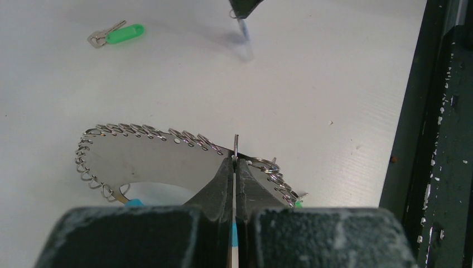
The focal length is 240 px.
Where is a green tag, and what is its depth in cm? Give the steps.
Location: (122, 34)
Opposite edges: (106, 39), (143, 28)
Apparent size = √((143 - 106)² + (39 - 28)²) = 39 px
Actual size ≈ 4.9 cm
Depth = focal length × actual size / apparent size = 240 × 4.9 / 39 = 30.2 cm
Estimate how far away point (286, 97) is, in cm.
27.8
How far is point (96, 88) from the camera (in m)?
0.282
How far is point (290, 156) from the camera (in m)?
0.254
